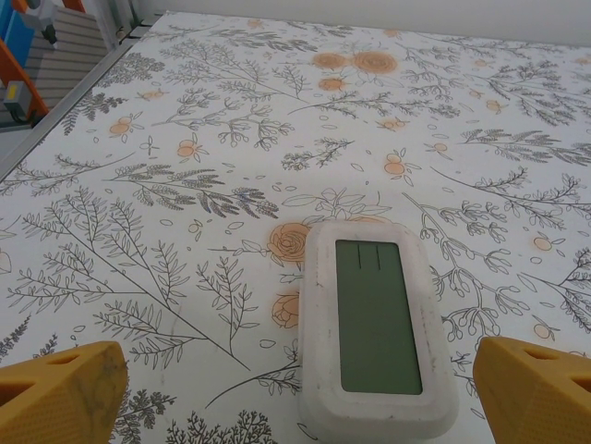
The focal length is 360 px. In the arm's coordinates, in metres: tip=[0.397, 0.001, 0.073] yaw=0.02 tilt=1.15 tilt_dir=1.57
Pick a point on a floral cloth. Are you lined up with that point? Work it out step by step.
Floral cloth: at (171, 199)
Spot straight below the gripper: (295, 405)
Offset right in the picture ≈ -0.074 m
Offset up in the picture ≈ 0.119 m
Picture right, in the arm's axes = (cos(yaw), sin(yaw)) = (cos(0.02), sin(0.02)) = (1.000, 0.020)
Picture up, in the arm's axes = (-sin(yaw), cos(yaw)) = (-0.020, 1.000)
Move = offset right × picture right + offset up × picture up = -0.074 × (1.000, 0.020) + 0.119 × (-0.020, 1.000) = (-0.076, 0.118) m
New position = tip + move = (0.397, 0.001) + (-0.076, 0.118) = (0.321, 0.119) m
Length of the move = √((-0.076)² + 0.118²) = 0.140 m
Lined up (within 0.02 m)? 0.140 ≥ 0.02, so no
